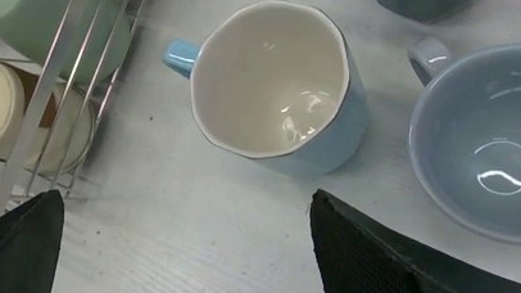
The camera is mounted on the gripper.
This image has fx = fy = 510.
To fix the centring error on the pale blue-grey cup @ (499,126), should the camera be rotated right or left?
Right.
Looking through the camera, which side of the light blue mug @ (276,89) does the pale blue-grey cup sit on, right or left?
Right.
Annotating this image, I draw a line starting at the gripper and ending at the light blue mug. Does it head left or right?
Right.
